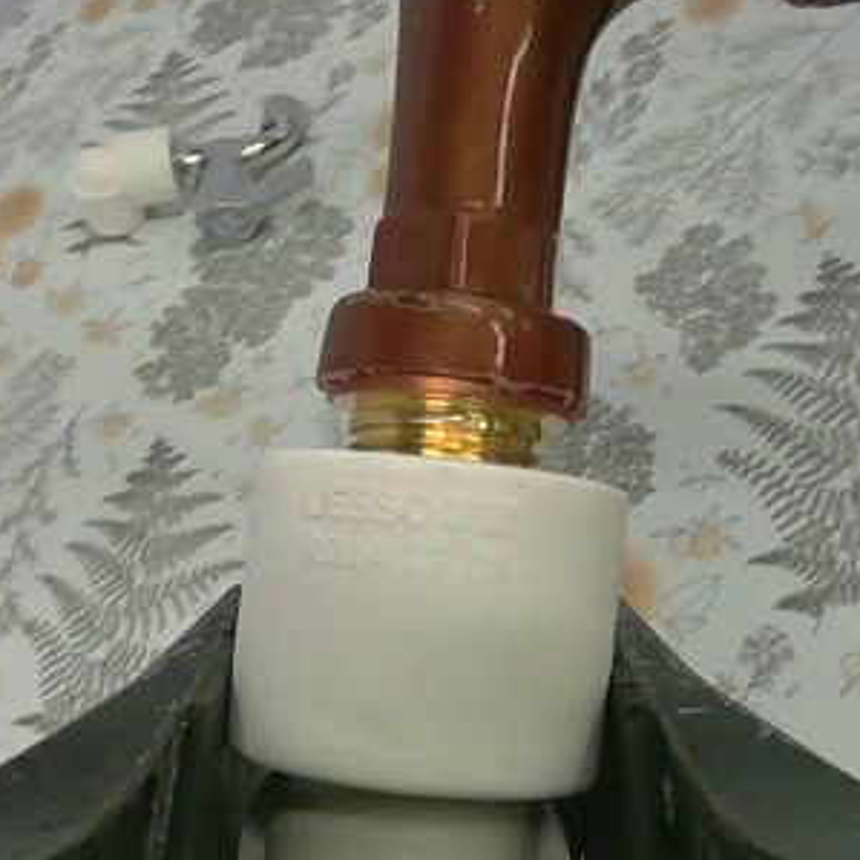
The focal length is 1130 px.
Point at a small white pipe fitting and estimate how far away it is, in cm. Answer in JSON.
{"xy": [430, 599], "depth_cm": 9.9}
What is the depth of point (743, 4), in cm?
54.3
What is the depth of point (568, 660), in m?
0.104
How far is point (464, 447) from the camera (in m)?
0.106
